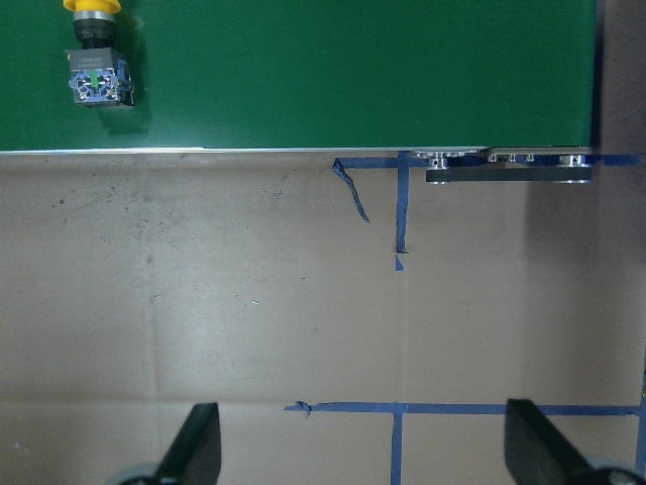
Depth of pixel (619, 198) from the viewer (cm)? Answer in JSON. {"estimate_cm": 42.7}
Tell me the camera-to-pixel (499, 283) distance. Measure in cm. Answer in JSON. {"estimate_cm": 44.3}
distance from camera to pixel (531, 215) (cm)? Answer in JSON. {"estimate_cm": 43.3}
